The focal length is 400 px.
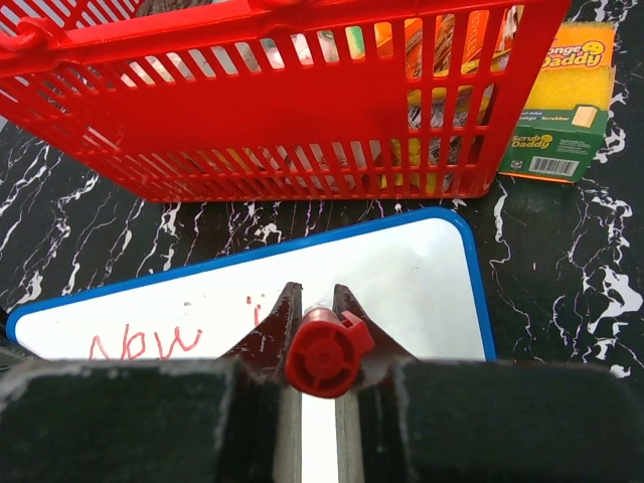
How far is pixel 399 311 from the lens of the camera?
0.728 ft

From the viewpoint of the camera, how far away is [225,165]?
1.176 ft

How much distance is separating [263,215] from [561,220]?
0.943 ft

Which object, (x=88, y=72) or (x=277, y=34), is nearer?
(x=277, y=34)

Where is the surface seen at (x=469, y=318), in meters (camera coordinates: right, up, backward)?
(0.080, -0.040, -0.218)

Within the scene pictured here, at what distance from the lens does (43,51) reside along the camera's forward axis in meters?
0.231

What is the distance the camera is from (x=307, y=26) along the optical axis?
19.4 centimetres

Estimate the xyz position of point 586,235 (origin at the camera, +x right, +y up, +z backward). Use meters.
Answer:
(0.220, 0.008, -0.330)

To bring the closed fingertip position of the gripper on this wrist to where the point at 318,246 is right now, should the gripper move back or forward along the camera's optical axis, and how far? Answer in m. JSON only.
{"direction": "forward", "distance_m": 0.070}

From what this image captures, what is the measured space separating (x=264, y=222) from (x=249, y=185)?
46 millimetres

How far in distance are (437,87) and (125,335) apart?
9.74 inches

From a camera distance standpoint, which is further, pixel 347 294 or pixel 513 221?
pixel 513 221

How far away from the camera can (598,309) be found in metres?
0.305

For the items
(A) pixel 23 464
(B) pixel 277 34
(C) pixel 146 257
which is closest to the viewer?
(A) pixel 23 464

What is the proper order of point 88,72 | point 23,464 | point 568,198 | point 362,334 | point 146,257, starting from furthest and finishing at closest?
point 146,257 → point 568,198 → point 88,72 → point 362,334 → point 23,464

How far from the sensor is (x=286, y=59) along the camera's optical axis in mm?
228

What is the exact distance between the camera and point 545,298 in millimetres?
318

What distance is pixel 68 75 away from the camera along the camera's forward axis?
0.842 ft

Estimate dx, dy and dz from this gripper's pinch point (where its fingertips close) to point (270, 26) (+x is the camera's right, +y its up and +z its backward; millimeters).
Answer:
(-26, 130, -47)

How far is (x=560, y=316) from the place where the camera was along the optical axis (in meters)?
0.310

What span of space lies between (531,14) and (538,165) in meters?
0.191

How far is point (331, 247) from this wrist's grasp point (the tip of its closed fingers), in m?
0.072

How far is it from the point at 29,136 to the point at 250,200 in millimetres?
443

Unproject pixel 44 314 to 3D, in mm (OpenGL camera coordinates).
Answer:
(-183, -45, -253)

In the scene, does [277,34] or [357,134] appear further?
[357,134]

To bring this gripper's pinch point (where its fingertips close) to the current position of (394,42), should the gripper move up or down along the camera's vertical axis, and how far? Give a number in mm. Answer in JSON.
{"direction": "up", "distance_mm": 126}
